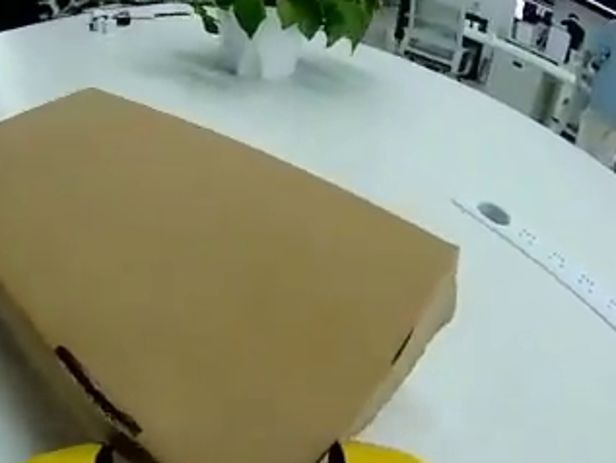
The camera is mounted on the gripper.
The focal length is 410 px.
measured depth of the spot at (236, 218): 16.9 cm
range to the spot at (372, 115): 58.9 cm
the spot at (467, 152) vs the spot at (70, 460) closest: the spot at (70, 460)
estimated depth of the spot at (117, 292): 12.8 cm
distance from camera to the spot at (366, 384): 11.7 cm
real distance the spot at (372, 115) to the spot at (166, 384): 54.6 cm
